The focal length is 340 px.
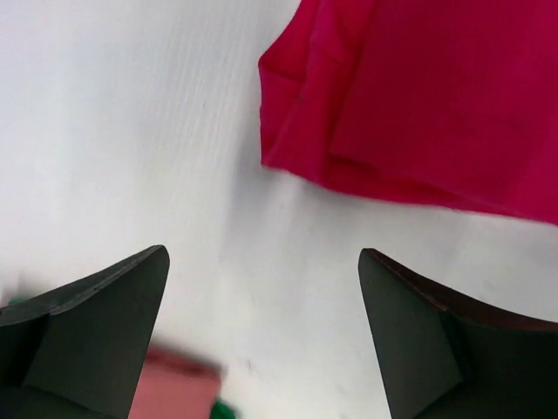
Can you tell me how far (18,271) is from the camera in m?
0.296

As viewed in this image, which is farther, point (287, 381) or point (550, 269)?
point (287, 381)

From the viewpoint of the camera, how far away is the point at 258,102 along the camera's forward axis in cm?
19.6

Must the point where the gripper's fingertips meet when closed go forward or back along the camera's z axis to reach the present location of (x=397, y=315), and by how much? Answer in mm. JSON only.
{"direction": "back", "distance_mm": 44}

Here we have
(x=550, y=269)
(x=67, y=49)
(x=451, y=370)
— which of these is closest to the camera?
(x=451, y=370)

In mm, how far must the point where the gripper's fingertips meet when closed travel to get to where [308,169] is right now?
57

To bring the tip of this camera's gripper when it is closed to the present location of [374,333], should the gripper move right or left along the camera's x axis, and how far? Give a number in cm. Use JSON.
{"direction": "right", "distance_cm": 4.3}

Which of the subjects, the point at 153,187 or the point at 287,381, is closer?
the point at 153,187

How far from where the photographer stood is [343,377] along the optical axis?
24.9 centimetres

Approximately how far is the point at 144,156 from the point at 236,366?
0.174 meters

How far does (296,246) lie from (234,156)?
7.0 cm

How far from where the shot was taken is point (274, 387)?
26.9 centimetres

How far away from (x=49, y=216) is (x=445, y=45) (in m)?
0.287

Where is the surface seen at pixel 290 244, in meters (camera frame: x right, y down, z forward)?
(0.010, 0.019, 0.222)

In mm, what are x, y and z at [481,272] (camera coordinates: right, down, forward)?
(121, 34, 198)

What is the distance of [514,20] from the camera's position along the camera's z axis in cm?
12.7

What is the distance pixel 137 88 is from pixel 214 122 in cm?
5.4

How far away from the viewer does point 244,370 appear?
27.0 centimetres

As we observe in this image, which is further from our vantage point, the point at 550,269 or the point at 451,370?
the point at 550,269

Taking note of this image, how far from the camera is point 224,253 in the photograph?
237mm

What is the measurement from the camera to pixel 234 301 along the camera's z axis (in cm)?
24.9

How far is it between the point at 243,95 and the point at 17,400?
17.0 centimetres

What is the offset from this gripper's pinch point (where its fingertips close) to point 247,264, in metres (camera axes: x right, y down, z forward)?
(-0.014, 0.017, 0.086)

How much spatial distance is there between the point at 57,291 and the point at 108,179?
165 mm

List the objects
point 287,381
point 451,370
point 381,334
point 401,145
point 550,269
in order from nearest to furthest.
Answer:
point 451,370
point 381,334
point 401,145
point 550,269
point 287,381

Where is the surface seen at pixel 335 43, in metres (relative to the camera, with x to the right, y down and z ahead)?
(0.028, -0.079, 0.156)

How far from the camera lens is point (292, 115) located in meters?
0.170
